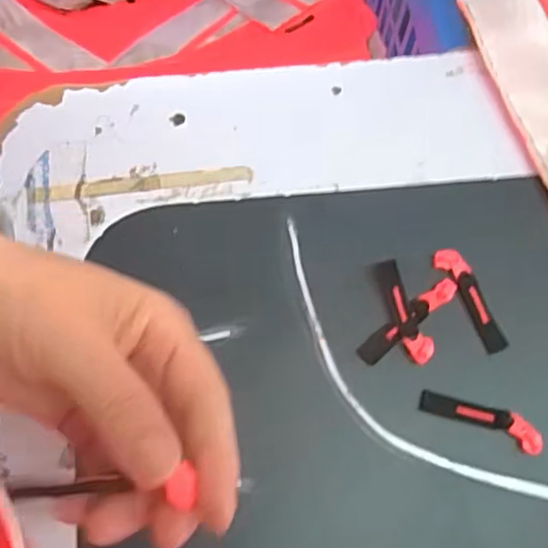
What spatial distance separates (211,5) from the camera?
0.959 m

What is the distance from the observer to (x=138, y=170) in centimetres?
40.0

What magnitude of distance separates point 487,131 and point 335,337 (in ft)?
0.543

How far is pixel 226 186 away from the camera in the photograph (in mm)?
399

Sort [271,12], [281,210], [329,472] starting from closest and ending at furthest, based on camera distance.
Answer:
[329,472]
[281,210]
[271,12]

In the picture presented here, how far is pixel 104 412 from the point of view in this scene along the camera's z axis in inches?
8.74

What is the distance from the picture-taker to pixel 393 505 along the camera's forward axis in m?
0.358

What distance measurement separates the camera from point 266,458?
35.4 centimetres

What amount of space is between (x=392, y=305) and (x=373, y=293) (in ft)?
0.042

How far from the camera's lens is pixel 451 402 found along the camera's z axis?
36.8 cm

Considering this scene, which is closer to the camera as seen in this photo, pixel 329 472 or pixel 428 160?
pixel 329 472

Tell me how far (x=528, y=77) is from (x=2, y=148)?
337 mm

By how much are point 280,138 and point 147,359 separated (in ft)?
0.677

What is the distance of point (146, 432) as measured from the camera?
0.222 m

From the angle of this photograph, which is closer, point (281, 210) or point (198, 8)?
point (281, 210)

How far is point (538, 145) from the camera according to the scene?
405 millimetres

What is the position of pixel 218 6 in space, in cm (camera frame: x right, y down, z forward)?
(-8.2, -40.1, 95.6)

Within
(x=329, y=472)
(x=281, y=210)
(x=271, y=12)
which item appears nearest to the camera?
(x=329, y=472)

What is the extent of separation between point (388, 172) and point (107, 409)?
24.7cm

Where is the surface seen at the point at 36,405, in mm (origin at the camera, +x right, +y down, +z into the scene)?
(-93, 51, 266)

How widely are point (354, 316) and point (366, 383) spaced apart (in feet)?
0.123

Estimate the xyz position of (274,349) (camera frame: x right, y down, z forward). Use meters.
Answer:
(0.000, 0.041, 0.372)
